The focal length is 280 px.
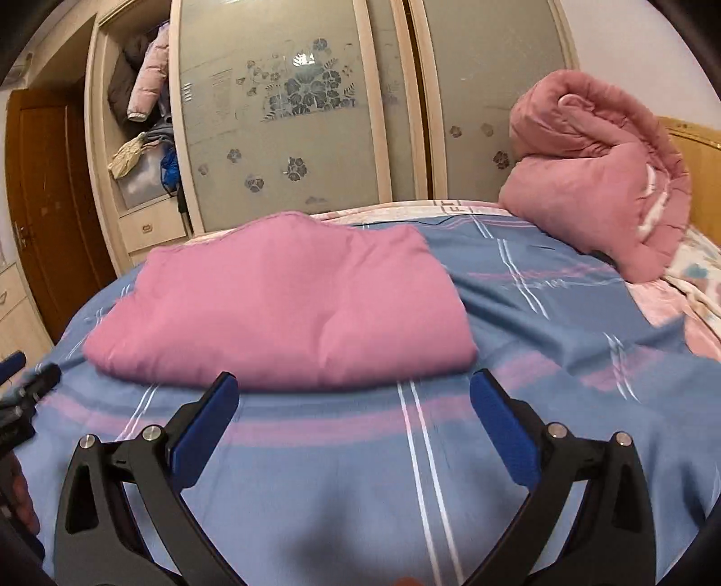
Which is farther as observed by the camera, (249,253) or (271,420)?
(249,253)

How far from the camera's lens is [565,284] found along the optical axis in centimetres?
38.0

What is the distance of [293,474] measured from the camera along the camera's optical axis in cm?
19.1

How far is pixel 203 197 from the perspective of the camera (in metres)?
0.96

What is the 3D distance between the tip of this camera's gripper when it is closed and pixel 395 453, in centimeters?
13.0

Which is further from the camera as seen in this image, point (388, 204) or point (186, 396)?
point (388, 204)

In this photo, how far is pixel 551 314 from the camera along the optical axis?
320 millimetres

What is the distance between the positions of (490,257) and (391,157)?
65.5 cm

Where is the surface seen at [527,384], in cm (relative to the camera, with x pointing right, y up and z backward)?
(16.0, -8.6, -21.4)

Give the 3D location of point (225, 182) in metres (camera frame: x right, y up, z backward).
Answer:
(-0.516, 0.435, -0.946)

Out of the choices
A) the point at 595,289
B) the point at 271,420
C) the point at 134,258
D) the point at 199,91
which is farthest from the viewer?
the point at 134,258

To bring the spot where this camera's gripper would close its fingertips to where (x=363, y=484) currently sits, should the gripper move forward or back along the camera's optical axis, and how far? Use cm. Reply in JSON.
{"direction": "forward", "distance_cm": 5.3}

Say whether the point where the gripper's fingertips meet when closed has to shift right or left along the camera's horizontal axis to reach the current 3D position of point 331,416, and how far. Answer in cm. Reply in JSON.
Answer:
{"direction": "left", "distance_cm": 2.5}

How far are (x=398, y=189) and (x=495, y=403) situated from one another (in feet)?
3.41

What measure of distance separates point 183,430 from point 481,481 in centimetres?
20.9

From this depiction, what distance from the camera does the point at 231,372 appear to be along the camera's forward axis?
0.26 m

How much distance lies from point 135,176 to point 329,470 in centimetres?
146.0

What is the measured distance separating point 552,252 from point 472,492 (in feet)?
1.72

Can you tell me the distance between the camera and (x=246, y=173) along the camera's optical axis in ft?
3.08

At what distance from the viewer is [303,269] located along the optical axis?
0.35 m

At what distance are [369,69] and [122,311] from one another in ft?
3.40

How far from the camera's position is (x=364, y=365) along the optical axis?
0.26 meters

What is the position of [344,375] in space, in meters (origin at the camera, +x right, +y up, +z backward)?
(-0.012, -0.078, -0.257)

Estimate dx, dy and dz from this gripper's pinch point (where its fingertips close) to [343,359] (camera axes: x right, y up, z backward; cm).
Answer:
(-1.4, -2.6, -12.8)

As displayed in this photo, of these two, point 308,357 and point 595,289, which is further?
point 595,289

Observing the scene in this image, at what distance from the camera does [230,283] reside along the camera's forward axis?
32.2cm

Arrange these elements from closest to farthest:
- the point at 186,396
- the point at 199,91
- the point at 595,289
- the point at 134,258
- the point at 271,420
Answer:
the point at 271,420 < the point at 186,396 < the point at 595,289 < the point at 199,91 < the point at 134,258
